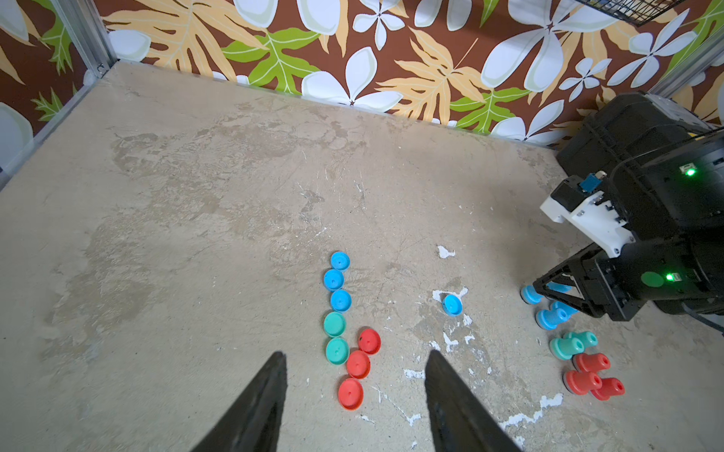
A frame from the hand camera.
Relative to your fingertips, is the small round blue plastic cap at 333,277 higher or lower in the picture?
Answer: higher
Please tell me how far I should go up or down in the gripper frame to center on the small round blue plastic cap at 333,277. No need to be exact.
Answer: down 120 mm
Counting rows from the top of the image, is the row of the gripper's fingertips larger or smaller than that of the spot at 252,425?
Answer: smaller
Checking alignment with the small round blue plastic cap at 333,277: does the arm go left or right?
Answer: left
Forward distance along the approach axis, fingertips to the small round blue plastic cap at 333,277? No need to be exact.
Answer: roughly 201 mm
